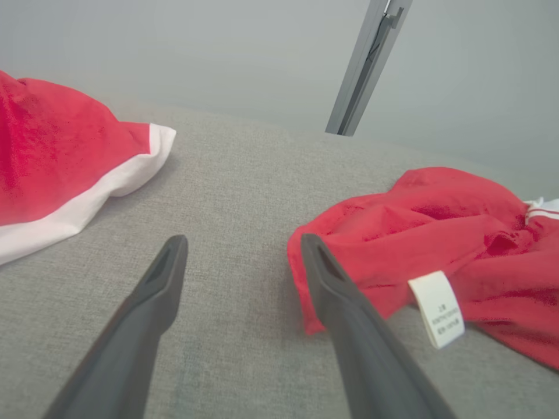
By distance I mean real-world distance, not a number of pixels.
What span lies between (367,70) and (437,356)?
1.964 ft

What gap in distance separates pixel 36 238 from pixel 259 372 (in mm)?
158

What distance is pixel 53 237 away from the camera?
0.167 meters

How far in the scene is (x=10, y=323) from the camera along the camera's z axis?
130mm

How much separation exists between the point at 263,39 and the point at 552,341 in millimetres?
613

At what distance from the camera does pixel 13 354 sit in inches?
4.77

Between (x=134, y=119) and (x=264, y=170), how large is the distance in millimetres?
178

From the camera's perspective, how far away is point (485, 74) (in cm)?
62.1

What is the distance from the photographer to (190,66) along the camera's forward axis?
0.611 meters

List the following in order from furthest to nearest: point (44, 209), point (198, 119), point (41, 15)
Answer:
point (41, 15) > point (198, 119) > point (44, 209)

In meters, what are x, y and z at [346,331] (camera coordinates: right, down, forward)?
(0.016, 0.030, 0.070)

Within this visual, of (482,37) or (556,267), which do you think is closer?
(556,267)

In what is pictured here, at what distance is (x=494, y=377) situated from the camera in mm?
169

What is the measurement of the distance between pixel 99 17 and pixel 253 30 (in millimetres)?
316

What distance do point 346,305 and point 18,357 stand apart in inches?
6.30

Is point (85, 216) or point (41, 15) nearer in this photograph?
point (85, 216)

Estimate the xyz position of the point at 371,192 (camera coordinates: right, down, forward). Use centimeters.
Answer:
(8.7, -1.6, 28.7)

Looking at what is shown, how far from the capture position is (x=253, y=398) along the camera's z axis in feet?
0.440

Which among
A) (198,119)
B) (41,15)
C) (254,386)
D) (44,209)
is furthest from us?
(41,15)

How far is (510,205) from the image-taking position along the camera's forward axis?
0.280m

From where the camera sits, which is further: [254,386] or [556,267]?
[556,267]

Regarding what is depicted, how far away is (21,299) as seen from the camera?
13.9cm

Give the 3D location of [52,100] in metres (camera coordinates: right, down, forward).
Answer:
(-0.160, -0.078, 0.186)
